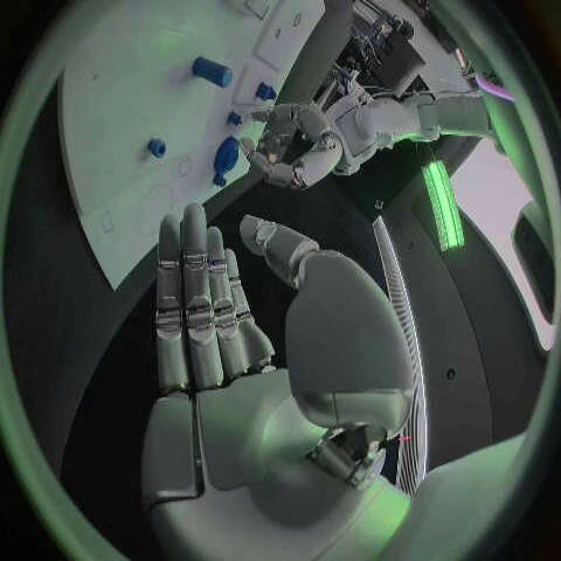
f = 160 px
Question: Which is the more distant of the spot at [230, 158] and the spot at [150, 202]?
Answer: the spot at [230, 158]

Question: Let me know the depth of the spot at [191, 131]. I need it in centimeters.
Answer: 14.5 cm

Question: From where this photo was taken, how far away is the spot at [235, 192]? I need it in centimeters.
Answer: 44.6 cm

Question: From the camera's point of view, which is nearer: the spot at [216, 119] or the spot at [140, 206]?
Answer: the spot at [140, 206]

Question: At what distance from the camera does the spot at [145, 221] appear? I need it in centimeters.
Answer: 15.8 cm

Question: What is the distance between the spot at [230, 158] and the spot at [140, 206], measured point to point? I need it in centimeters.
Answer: 17.4 cm

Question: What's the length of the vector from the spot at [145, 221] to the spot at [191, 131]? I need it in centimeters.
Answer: 10.9 cm

